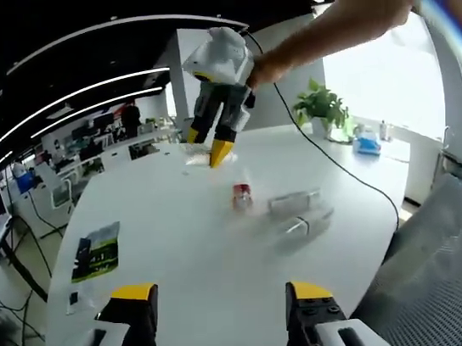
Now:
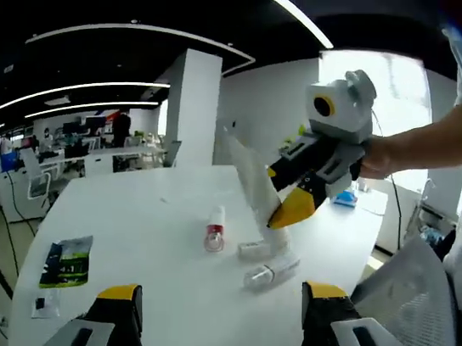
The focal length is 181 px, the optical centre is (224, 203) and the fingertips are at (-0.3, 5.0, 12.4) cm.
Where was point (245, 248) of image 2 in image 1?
[275, 203]
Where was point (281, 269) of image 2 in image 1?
[316, 219]
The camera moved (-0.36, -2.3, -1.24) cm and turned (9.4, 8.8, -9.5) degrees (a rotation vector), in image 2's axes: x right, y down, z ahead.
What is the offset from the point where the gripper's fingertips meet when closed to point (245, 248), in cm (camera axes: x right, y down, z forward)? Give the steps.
In image 1: (275, 203)
Lens distortion: too large to triangulate
Depth by eye ~ 33.8 cm
Right of the camera ~ 4.0 cm
Down from the camera ~ 8.8 cm
From the fingertips = (right, down, depth) - fingertips = (4.0, 8.8, 33.8) - (-0.3, 5.0, 12.4) = (4.3, 3.8, 21.4) cm
Between the fingers? no
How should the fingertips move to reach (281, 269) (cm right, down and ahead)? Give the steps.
In image 1: (316, 219)
Lens distortion: too large to triangulate
Depth by eye ~ 28.6 cm
Right of the camera ~ 9.9 cm
Down from the camera ~ 11.4 cm
From the fingertips = (right, down, depth) - fingertips = (9.9, 11.4, 28.6) - (-0.3, 5.0, 12.4) = (10.2, 6.4, 16.2) cm
Between the fingers? no
